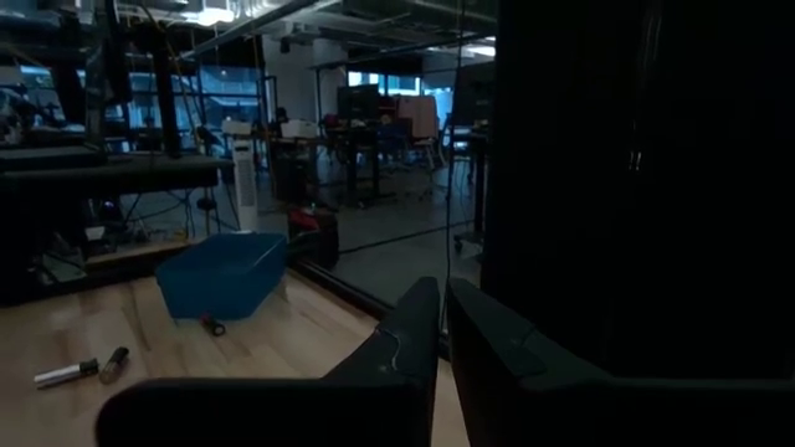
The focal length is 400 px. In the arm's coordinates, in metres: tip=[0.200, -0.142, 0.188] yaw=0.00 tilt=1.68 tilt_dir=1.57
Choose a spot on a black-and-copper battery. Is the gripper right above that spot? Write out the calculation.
Black-and-copper battery: at (112, 371)
Where the gripper would land: below the picture
Error right in the picture ≈ -0.304 m
Error up in the picture ≈ 0.253 m
Picture right, in the arm's axes = (cos(yaw), sin(yaw)) = (cos(0.00), sin(0.00)) = (1.000, 0.000)
Picture up, in the arm's axes = (-sin(yaw), cos(yaw)) = (0.000, 1.000)
Move = error right * picture right + error up * picture up = -0.304 * (1.000, 0.000) + 0.253 * (0.000, 1.000) = (-0.304, 0.253) m
Goal = tip + move = (0.200, -0.142) + (-0.304, 0.253) = (-0.104, 0.111) m
Length of the move = sqrt((-0.304)^2 + 0.253^2) = 0.396 m
Lined up (within 0.02 m)? 0.396 >= 0.02, so no
